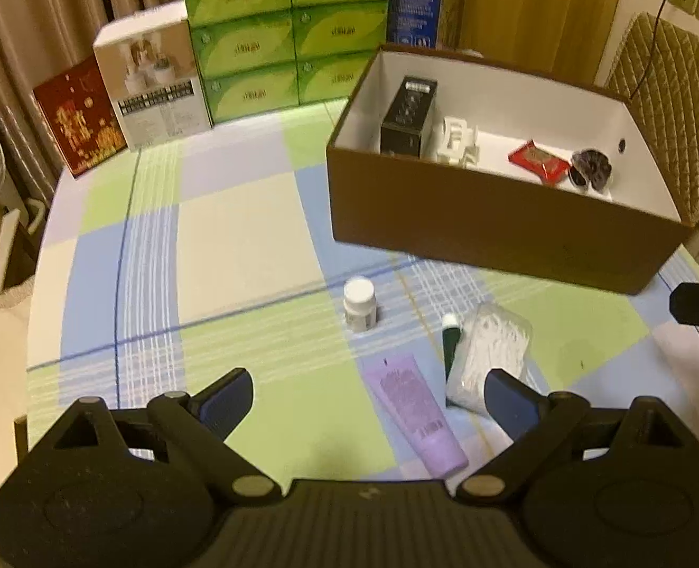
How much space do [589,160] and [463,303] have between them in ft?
0.913

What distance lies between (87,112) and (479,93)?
20.87 inches

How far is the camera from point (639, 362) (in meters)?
0.302

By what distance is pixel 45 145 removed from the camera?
108.6 cm

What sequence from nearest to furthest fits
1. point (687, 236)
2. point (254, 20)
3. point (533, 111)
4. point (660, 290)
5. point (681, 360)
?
point (687, 236), point (681, 360), point (660, 290), point (254, 20), point (533, 111)

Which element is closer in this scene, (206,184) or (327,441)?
(327,441)

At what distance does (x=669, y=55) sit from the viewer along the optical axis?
0.542 metres

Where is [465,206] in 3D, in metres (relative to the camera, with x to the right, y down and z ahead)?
(0.095, -0.064, 0.312)

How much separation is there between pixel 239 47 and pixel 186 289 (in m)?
0.320

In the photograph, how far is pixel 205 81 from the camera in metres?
0.458

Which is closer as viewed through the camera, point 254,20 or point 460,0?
point 254,20

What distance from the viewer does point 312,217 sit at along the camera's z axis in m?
0.416

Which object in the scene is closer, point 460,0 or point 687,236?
point 687,236

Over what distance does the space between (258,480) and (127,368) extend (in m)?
0.320

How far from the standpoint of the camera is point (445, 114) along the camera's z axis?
491 millimetres

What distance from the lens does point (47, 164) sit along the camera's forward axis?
3.836 ft

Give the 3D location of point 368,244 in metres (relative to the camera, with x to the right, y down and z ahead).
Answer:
(0.019, -0.039, 0.386)

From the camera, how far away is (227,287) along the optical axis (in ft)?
1.207

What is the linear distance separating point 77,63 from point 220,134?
239mm

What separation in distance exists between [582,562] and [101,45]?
57.4 centimetres

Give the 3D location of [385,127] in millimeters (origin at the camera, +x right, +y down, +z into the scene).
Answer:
(36, -161, 381)

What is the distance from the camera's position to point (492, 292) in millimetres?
359

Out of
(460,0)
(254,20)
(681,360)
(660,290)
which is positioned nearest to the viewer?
(681,360)
